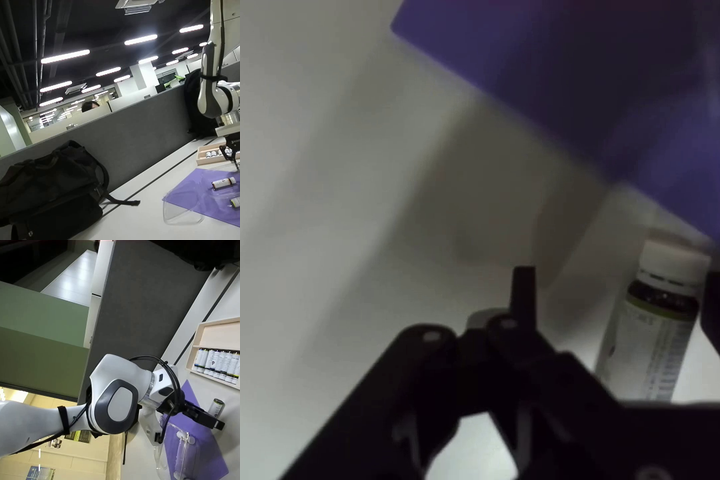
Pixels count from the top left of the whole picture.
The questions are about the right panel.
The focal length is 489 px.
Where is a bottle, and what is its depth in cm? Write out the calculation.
Pixel: (652, 340)
Edges: (614, 309), (691, 333)
Size in pixels = √((691 - 614)² + (333 - 309)²) = 81 px
Real size ≈ 2.7 cm
Distance from the camera = focal length · real size / size in pixels = 489 · 2.7 / 81 = 16.3 cm
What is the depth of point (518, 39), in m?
0.16
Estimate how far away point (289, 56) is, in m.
0.16
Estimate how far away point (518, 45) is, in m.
0.16
